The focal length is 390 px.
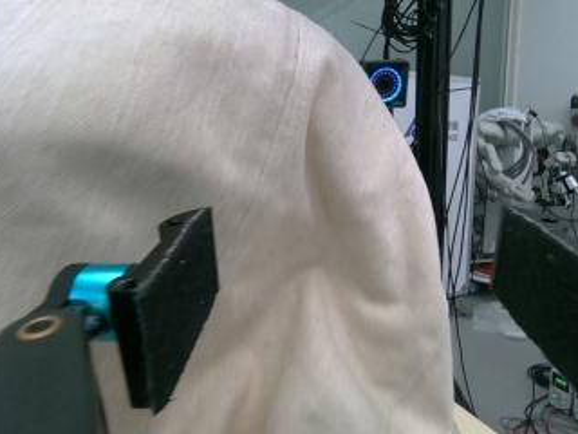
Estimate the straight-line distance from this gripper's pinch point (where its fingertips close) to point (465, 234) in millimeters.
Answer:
2535

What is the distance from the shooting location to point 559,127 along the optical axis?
287.3 centimetres

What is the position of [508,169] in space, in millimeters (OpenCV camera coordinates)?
(1553, -339, 2669)

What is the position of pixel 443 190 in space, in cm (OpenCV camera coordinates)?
(52.4, -8.9, 129.7)

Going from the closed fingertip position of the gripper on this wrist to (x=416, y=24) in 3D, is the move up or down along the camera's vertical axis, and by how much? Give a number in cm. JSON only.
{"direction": "up", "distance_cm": 59.4}

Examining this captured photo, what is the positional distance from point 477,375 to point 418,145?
117.5 cm

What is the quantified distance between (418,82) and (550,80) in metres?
2.658

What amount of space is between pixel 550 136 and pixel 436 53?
2134 mm

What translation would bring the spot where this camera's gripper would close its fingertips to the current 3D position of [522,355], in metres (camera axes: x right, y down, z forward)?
(1.167, 0.694, 1.790)

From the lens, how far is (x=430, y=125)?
122.8 centimetres

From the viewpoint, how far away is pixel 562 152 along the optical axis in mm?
2652

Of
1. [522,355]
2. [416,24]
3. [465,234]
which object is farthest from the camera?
[465,234]

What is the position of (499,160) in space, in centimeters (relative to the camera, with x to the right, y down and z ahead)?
(149.1, -40.3, 267.8)

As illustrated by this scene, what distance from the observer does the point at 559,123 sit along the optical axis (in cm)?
301.4

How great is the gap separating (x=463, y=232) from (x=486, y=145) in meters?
0.609

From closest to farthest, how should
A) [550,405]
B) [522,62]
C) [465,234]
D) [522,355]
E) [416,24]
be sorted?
1. [416,24]
2. [550,405]
3. [522,355]
4. [465,234]
5. [522,62]

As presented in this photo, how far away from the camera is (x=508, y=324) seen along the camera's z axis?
2208mm

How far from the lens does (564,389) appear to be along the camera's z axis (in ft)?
4.760

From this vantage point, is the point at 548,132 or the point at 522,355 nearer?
the point at 522,355

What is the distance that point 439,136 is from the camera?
4.047ft

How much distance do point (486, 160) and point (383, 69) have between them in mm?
1739

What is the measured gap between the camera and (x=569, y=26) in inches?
115.71

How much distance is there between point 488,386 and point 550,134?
6.586 feet

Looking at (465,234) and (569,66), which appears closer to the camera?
(465,234)

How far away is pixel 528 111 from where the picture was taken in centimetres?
269.4

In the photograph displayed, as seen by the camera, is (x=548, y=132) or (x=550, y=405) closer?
(x=550, y=405)
